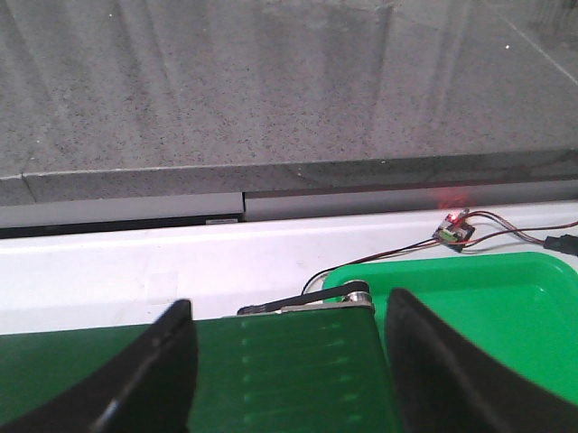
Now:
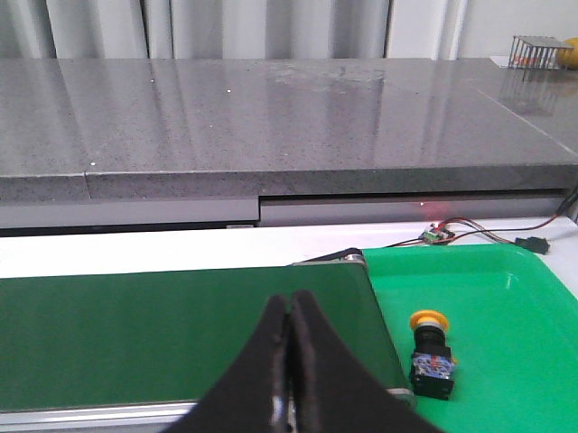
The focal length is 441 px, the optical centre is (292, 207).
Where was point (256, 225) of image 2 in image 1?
[240, 218]
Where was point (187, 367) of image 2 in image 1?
out of view
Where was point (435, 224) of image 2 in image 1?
[453, 215]
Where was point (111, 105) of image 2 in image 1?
[59, 58]
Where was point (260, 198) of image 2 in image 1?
[244, 193]
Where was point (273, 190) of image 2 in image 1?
[259, 186]
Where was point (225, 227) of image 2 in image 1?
[204, 223]
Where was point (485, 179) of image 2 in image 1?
[518, 165]
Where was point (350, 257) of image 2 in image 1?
[354, 296]
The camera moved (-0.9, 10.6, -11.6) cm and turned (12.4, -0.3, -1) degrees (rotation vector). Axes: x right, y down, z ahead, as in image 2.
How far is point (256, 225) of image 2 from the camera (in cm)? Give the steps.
Match in image 1: (240, 218)
Lens distortion: small
Corrected for the turn = (240, 218) rotated by (-12.4, 0.3, 1) degrees = (240, 315)
Disparity in y = 315 - 225 = 90 px
Pixels from centre = 315 - 207 = 108 px
Depth = (focal length * move down - pixels from centre * move ahead) / disparity = (441 * 10.6 - 108 * (-11.6)) / 90 = (4674.6 - (-1252.8)) / 90 = 5927.4 / 90 = 65.9 cm
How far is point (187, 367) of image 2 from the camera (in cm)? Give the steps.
Match in image 1: out of view, so can't triangulate
Estimated depth ~ 34.9 cm
